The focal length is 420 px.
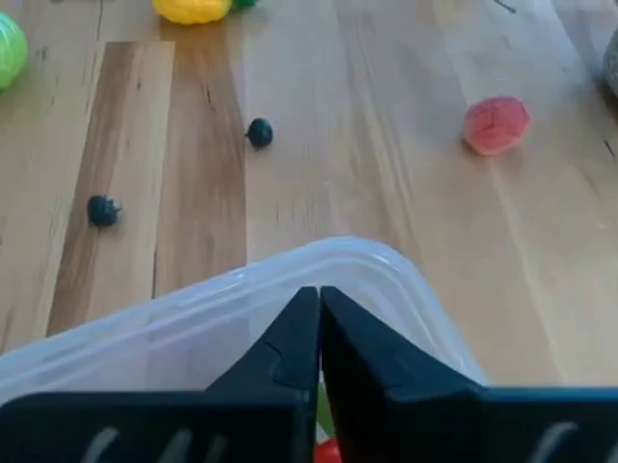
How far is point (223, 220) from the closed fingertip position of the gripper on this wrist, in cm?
11.2

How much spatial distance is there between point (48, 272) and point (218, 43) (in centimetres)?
17.7

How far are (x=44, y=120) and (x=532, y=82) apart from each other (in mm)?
303

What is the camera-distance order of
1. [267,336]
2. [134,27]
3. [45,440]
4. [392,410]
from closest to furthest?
[45,440] < [392,410] < [267,336] < [134,27]

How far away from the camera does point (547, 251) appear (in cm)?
22.1

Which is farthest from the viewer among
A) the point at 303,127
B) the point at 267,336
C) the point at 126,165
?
the point at 303,127

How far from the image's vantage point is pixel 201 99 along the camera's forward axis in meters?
0.245

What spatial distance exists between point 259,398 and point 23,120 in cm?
25.9

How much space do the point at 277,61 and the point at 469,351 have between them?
0.203 metres

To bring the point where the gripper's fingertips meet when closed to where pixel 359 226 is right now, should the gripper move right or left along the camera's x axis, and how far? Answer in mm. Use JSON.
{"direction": "right", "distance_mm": 22}

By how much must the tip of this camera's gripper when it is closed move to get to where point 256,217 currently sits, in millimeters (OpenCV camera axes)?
(-31, -26, 102)

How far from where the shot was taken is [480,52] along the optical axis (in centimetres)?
28.9

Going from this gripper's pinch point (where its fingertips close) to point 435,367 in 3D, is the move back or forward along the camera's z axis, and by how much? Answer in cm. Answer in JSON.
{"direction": "back", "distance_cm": 4.5}

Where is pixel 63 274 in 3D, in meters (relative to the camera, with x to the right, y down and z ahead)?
(-0.115, 0.020, 0.187)

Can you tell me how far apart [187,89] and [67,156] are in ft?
0.260

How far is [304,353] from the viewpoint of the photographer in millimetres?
68

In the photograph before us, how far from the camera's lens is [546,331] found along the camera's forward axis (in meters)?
0.201

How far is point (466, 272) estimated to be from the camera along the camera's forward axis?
210 mm

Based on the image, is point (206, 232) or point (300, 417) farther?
point (206, 232)

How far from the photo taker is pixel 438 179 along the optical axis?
235 millimetres

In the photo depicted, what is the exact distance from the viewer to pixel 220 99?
246mm

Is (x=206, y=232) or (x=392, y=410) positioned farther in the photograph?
(x=206, y=232)

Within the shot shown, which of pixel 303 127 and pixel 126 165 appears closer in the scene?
pixel 126 165

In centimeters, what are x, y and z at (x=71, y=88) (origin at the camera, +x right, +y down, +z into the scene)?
(-14.3, -8.6, 23.9)

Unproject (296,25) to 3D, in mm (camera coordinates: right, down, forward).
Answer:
(-9, -142, 284)

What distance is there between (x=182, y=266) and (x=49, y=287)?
61 millimetres

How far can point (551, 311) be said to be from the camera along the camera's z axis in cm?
20.6
